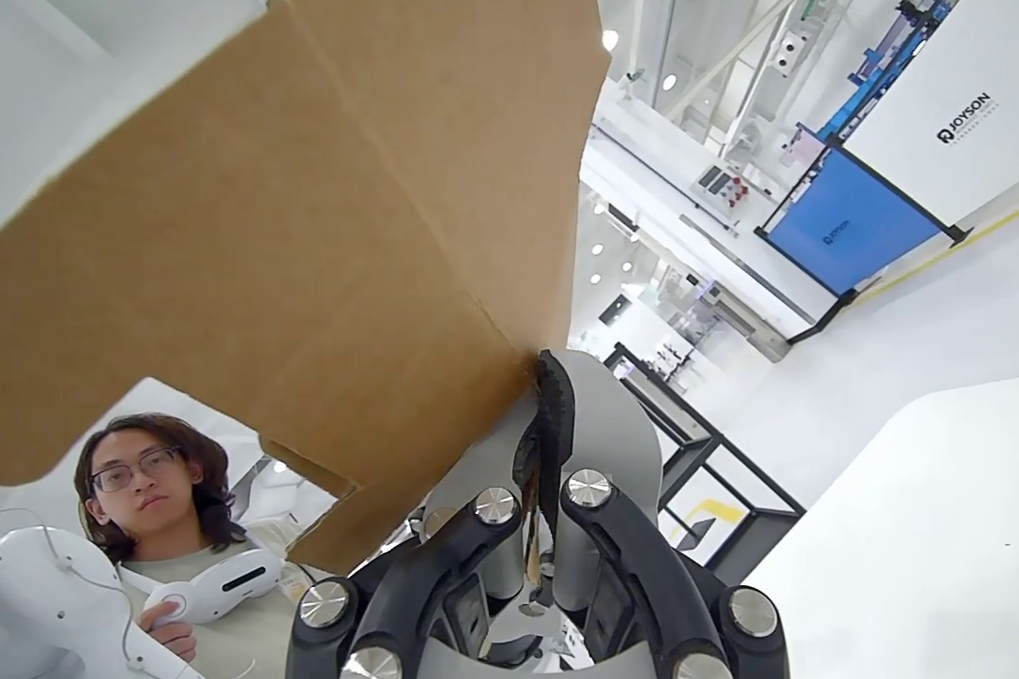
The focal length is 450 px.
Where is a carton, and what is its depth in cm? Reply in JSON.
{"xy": [308, 174], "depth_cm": 6.1}
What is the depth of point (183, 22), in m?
2.503
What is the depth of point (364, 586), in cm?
7.8
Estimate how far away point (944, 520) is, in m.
0.359
